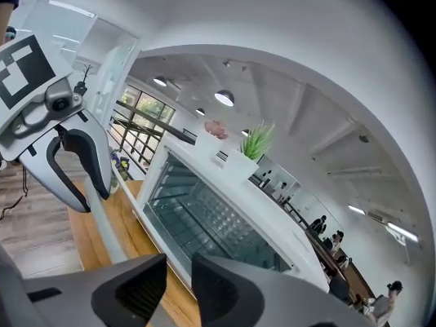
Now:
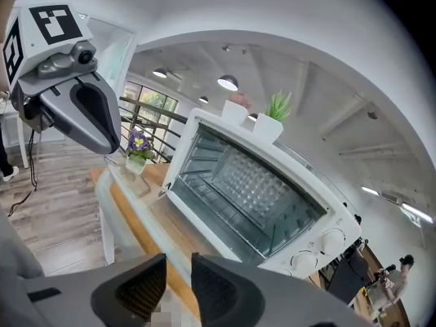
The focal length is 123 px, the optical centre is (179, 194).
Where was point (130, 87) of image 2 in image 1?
[130, 90]
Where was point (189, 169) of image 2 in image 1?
[159, 195]
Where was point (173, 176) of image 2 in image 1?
[143, 202]
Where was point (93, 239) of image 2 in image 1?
[71, 245]
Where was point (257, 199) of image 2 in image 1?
[232, 227]
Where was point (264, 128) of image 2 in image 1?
[233, 168]
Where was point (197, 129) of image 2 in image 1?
[167, 158]
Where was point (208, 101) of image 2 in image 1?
[205, 113]
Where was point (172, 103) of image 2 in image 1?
[170, 111]
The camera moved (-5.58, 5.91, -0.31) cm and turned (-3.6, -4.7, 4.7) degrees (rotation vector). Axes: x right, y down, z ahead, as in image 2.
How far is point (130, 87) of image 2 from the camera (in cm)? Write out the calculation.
In image 1: (130, 90)
Lens distortion: too large to triangulate
Depth ≈ 383.8 cm
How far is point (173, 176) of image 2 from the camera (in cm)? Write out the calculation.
In image 1: (143, 202)
Lens distortion: small
Corrected for the turn = (143, 202) rotated by (3.6, 4.7, -4.7) degrees = (154, 197)
Parallax in y = 197 - 176 = 21 px
Pixels from centre = 197 - 194 = 3 px
Depth = (focal length · move down - pixels from centre · move ahead) / parallax = (123 · 5.91 - 3 · (-0.31)) / 21 = (726.93 - (-0.93)) / 21 = 727.86 / 21 = 34.7 cm
